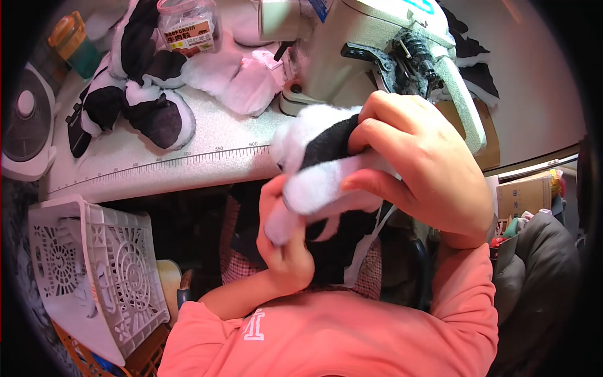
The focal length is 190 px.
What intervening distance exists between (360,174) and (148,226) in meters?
0.55

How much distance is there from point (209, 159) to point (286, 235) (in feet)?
0.56

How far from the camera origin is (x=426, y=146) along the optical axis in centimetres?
9.5

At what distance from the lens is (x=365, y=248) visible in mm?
330

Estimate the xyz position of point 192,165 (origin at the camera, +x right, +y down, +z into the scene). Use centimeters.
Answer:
(-15.2, -2.7, 24.7)

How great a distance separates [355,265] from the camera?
0.32 m

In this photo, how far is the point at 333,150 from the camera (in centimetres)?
16.0

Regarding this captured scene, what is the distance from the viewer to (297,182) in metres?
0.13

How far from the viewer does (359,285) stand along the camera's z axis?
13.91 inches

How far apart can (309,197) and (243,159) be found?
161 millimetres

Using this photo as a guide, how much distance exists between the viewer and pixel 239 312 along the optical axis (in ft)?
0.74

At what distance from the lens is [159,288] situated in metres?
0.37

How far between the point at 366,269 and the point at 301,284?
0.28 metres

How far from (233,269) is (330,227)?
0.32 meters

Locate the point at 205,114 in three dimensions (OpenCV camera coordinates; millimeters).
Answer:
(-142, -107, 258)

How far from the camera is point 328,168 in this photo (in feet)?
0.46

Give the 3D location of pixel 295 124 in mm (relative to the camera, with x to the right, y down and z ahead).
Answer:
(-2, -42, 132)
